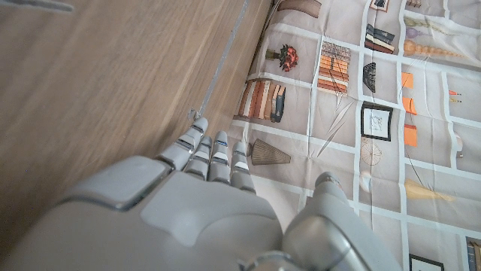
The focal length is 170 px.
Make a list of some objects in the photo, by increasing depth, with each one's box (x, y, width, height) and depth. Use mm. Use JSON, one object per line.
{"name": "thin grey strip", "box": [199, 0, 50, 117], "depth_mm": 283}
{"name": "bookshelf print fabric curtain", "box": [228, 0, 253, 270], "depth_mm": 564}

